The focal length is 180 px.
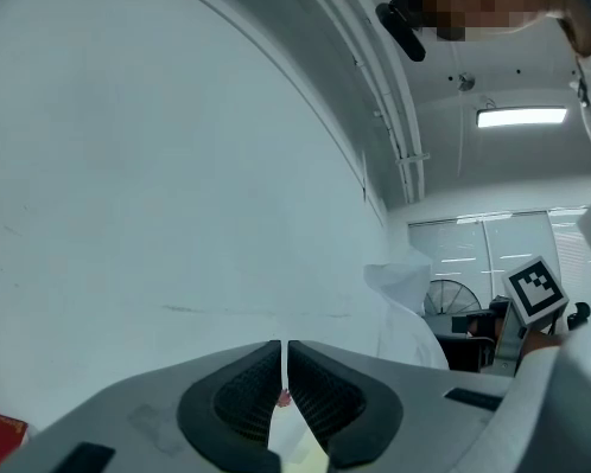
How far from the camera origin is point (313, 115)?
3.057 ft

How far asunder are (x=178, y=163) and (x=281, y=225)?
349mm

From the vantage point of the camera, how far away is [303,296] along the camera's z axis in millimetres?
628

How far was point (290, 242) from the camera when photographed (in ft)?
1.984

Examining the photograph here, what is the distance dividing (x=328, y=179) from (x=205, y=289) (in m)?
0.820

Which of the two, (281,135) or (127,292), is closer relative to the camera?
(127,292)

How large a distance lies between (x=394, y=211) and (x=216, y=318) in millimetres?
2850

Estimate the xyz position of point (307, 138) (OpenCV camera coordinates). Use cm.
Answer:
(6.6, -48.3, 83.0)

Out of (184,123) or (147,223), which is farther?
(184,123)

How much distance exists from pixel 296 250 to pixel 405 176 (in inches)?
82.84

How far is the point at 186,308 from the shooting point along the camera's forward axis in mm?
300

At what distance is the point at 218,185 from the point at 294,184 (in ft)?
1.098

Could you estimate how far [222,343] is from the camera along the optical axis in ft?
1.137

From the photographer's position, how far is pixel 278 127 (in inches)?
25.34

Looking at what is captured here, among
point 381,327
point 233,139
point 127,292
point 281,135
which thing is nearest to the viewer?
point 127,292

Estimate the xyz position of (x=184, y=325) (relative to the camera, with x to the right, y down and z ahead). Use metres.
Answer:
(-0.218, 0.174, 0.288)

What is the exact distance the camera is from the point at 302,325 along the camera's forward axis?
601mm

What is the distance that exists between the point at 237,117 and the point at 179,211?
1.176 ft

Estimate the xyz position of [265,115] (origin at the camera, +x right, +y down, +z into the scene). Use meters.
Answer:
(-0.102, -0.446, 0.590)

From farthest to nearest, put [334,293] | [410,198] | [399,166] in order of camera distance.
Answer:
[410,198], [399,166], [334,293]

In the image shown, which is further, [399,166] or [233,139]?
[399,166]

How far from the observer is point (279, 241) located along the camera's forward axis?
1.841ft

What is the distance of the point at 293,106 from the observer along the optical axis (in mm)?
768
